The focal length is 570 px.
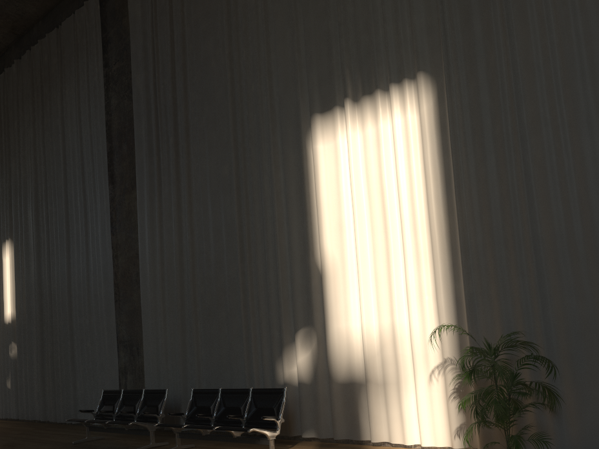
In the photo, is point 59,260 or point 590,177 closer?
point 590,177

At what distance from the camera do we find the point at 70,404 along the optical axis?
11.4 metres

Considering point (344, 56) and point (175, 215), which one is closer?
point (344, 56)

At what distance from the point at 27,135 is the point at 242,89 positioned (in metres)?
7.19

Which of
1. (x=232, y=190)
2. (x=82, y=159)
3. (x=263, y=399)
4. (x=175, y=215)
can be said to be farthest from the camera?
(x=82, y=159)

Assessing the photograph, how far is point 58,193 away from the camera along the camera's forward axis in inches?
490

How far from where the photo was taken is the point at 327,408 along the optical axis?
7.31 m

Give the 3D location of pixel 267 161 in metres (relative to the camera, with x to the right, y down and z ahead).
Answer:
(-0.47, -0.90, 8.53)

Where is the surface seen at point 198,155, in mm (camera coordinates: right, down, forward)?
(-1658, -1119, 9559)

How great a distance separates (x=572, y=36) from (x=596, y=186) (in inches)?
60.1

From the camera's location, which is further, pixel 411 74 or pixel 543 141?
pixel 411 74

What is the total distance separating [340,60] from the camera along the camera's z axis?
7.89 m

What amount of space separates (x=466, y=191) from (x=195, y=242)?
4655mm

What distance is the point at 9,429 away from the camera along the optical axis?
11.6 meters

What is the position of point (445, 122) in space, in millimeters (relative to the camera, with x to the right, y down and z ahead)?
(1675, -1154, 6763)

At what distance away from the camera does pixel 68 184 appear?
40.1ft

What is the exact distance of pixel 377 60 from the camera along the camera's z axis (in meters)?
7.45

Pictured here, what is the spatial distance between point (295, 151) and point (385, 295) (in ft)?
8.24

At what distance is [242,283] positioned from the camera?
850 centimetres

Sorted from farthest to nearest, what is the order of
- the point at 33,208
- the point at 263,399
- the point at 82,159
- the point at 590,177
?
the point at 33,208, the point at 82,159, the point at 263,399, the point at 590,177

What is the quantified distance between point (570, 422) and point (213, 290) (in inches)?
215

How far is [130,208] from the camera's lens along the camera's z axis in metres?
11.0

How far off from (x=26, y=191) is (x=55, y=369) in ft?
14.2
